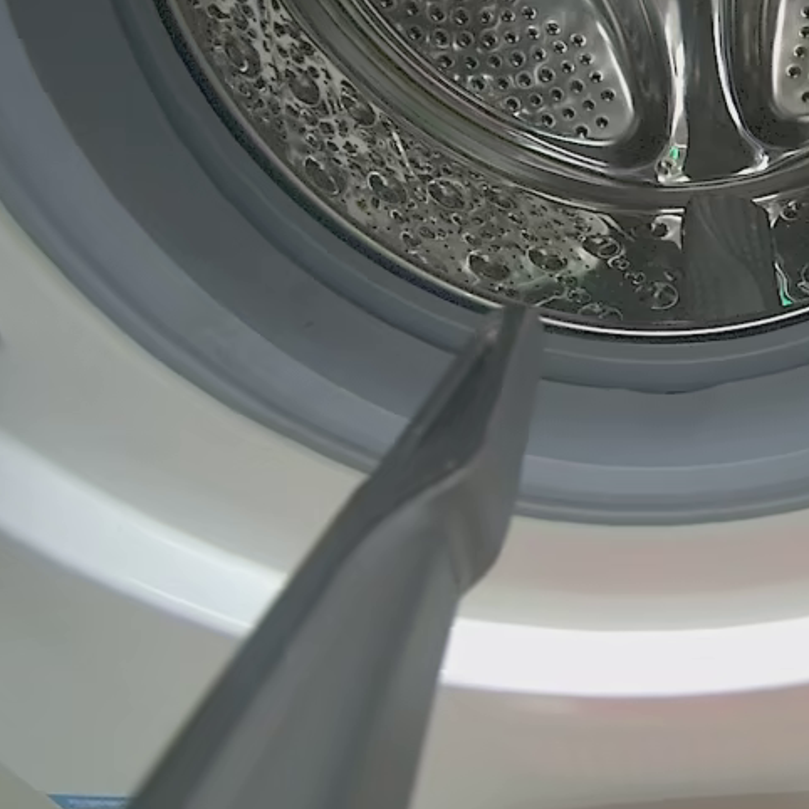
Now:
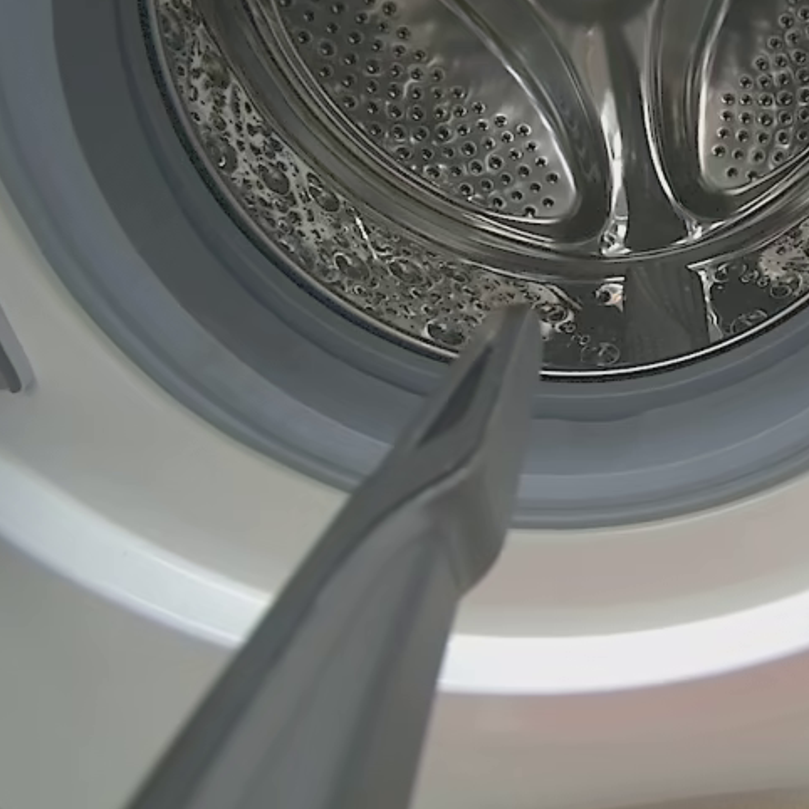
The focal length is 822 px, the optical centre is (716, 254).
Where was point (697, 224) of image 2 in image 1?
[764, 152]
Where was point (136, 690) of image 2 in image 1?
[141, 664]
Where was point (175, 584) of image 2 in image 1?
[175, 563]
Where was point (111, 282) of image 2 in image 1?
[77, 224]
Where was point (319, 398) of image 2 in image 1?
[333, 367]
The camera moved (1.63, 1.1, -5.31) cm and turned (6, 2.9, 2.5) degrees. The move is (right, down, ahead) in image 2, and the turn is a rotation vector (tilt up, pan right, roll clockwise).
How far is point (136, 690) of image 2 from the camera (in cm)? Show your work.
Match in image 1: (141, 664)
Lens distortion: too large to triangulate
Depth ≈ 29.0 cm
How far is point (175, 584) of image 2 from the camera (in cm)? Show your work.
Match in image 1: (175, 563)
Lens distortion: too large to triangulate
Depth ≈ 27.1 cm
